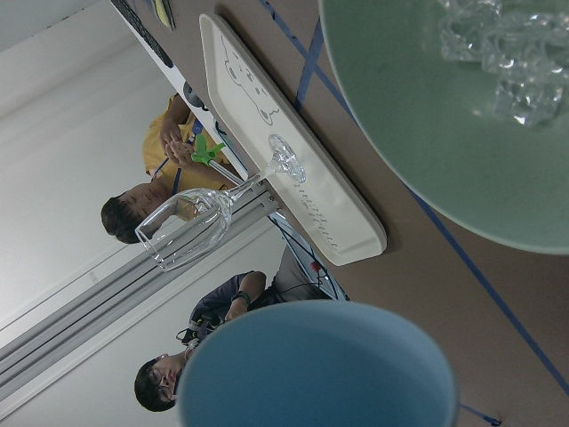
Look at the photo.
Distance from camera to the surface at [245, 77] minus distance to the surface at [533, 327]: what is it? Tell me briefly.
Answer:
Depth difference is 177 millimeters.
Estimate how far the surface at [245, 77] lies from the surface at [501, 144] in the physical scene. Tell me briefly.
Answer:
About 339 millimeters apart.
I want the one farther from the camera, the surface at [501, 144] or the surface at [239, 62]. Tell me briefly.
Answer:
The surface at [239, 62] is farther.
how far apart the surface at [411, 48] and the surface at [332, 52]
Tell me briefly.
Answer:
Approximately 35 millimeters.
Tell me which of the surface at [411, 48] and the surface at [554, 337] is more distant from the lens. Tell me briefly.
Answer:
The surface at [554, 337] is more distant.
